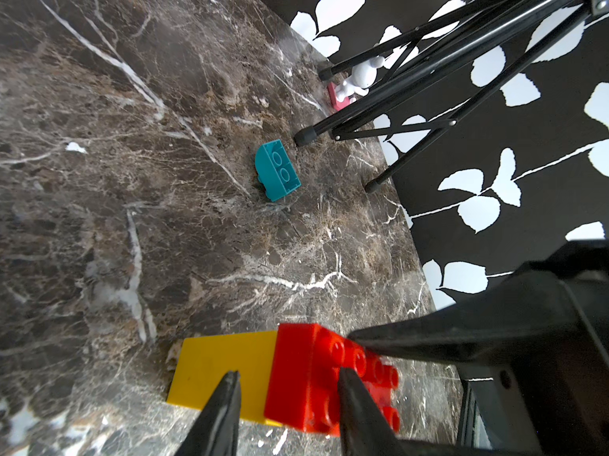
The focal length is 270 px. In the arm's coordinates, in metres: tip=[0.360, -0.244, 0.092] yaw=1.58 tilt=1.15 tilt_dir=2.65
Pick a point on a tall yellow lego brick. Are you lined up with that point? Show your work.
Tall yellow lego brick: pixel (211, 356)
Where the gripper would land if it went straight down: (283, 380)
Offset right in the picture ≈ 0.001 m
Offset up in the picture ≈ 0.009 m
Picture right, in the arm's axes = (cos(yaw), sin(yaw)) = (cos(1.58), sin(1.58)) = (-0.009, 1.000)
Picture up, in the arm's axes = (-sin(yaw), cos(yaw)) = (-1.000, -0.009)
Move = offset right × picture right + offset up × picture up = 0.001 × (-0.009, 1.000) + 0.009 × (-1.000, -0.009) = (-0.009, 0.001) m
Target = tip + move = (0.360, -0.244) + (-0.009, 0.001) = (0.351, -0.243) m
Length of the move = √((-0.009)² + 0.001²) = 0.009 m
Lined up (within 0.02 m)? 0.009 < 0.02, so yes
